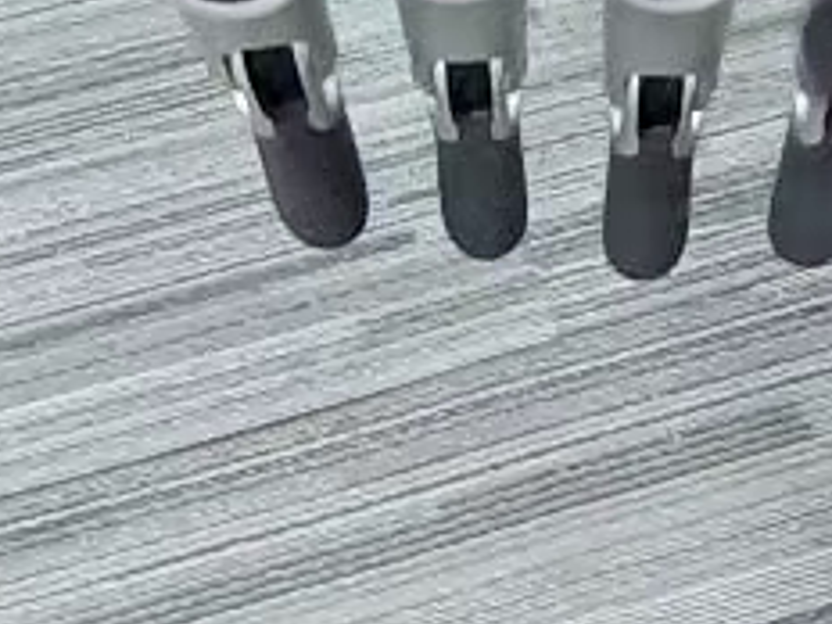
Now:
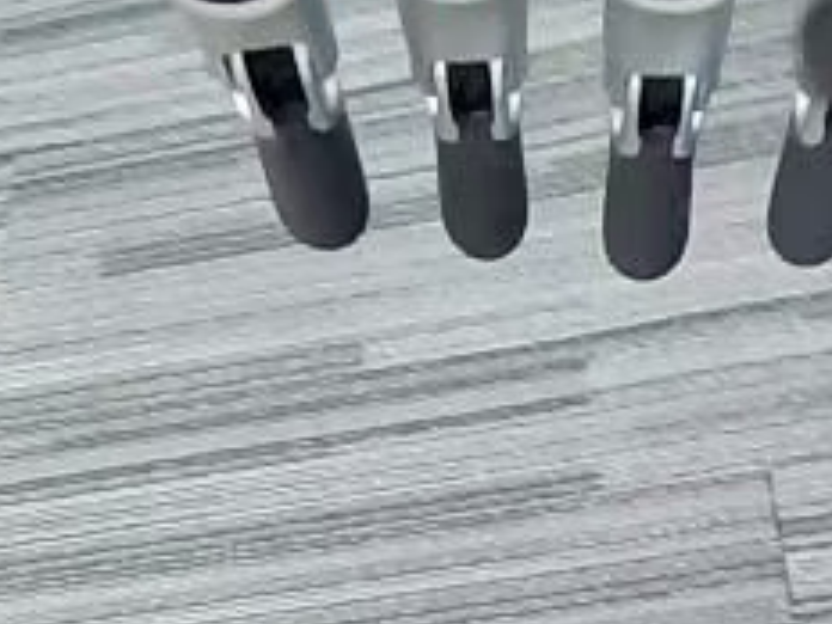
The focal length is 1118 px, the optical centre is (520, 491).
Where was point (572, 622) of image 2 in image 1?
out of view
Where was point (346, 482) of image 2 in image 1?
out of view
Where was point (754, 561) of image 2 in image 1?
out of view
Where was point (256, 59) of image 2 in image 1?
on the gripper
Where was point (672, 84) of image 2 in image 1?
on the gripper
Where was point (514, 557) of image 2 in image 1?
out of view
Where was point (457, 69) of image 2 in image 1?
on the gripper
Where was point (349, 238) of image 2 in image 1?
on the gripper
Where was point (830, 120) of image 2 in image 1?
on the gripper
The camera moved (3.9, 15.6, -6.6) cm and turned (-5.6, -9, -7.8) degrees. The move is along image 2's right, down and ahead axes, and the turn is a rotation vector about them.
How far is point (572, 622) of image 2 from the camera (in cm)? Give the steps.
Same point in image 1: out of view, so can't triangulate
Depth by eye: about 61.5 cm
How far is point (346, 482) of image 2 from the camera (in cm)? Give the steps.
Same point in image 1: out of view, so can't triangulate
Depth by eye: about 67.1 cm
